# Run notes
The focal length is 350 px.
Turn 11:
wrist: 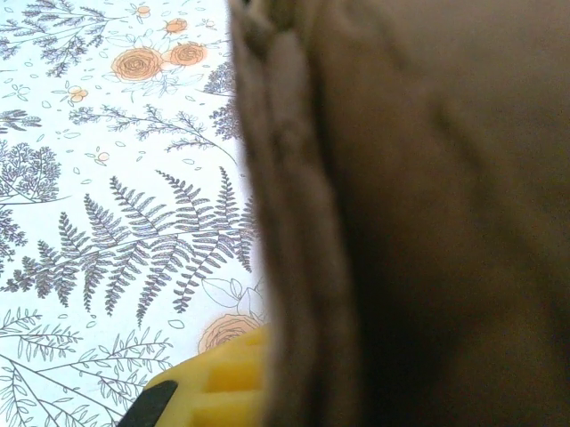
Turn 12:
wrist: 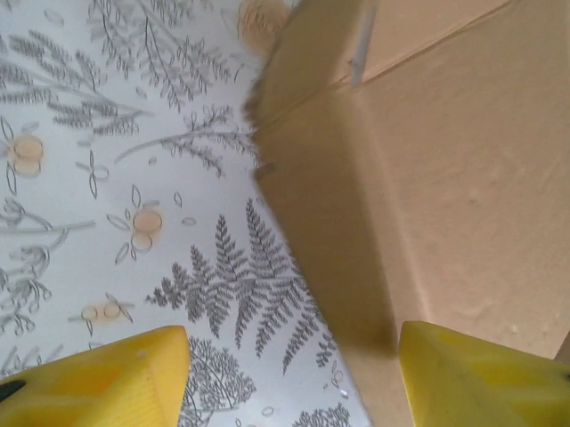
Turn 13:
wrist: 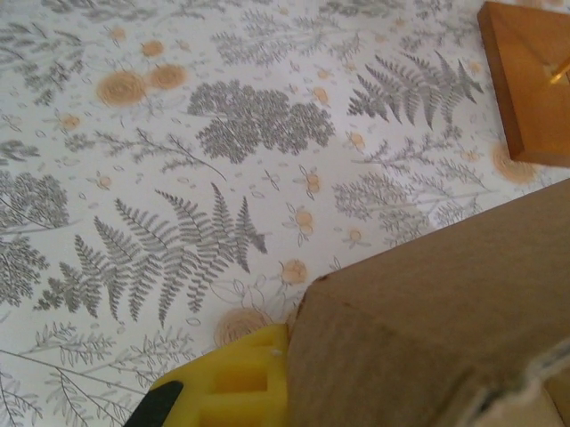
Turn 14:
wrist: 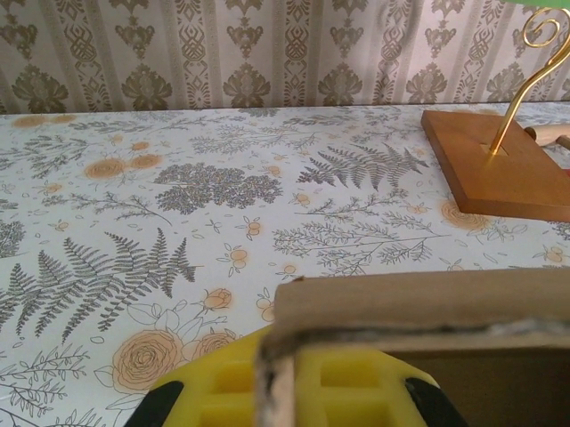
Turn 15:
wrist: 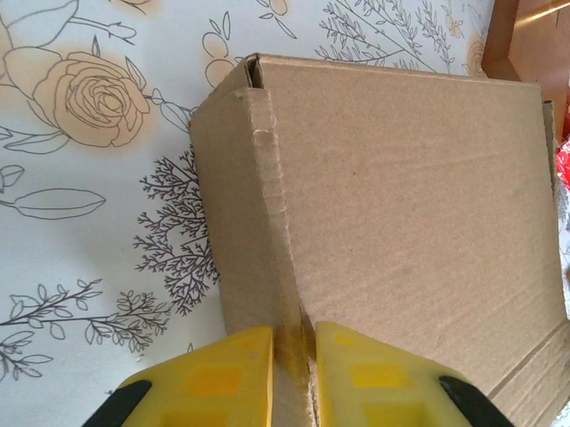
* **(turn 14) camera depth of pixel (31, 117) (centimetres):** 46.1
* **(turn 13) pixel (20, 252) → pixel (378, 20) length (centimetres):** 40.7
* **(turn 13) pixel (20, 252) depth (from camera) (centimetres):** 23.8
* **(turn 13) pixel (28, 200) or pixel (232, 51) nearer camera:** pixel (28, 200)
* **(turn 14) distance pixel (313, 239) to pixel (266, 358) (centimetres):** 22.4
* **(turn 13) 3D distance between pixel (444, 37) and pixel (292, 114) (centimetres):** 21.8
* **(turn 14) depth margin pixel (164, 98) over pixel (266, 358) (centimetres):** 43.0
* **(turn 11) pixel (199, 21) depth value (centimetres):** 31.1
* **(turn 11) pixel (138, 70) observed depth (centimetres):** 27.9
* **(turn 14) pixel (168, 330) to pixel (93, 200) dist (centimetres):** 17.3
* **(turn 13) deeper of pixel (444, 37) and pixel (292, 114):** pixel (444, 37)
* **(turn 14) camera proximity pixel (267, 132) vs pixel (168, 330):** pixel (168, 330)
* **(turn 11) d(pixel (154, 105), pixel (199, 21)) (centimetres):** 10.5
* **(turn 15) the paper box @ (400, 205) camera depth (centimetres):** 11.6
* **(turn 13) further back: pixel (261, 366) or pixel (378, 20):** pixel (378, 20)
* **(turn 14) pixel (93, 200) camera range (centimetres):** 32.5
